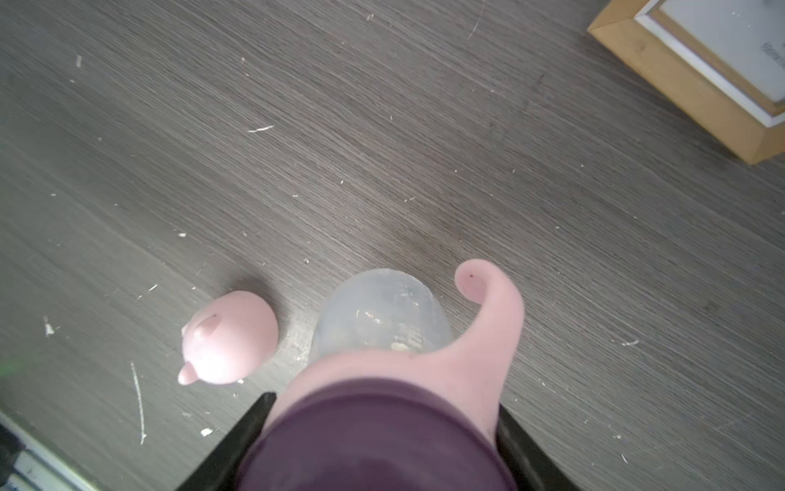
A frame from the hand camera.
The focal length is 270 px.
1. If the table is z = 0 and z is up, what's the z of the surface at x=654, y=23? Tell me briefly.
Its height is 3.0 cm.
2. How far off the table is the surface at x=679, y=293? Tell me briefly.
Its height is 0.0 cm.
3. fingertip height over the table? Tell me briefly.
The tips are 14.0 cm up.
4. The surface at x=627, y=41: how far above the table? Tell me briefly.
It's 1.8 cm up.
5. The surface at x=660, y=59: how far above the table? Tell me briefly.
Its height is 2.0 cm.
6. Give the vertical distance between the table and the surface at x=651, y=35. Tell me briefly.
It's 2.5 cm up.
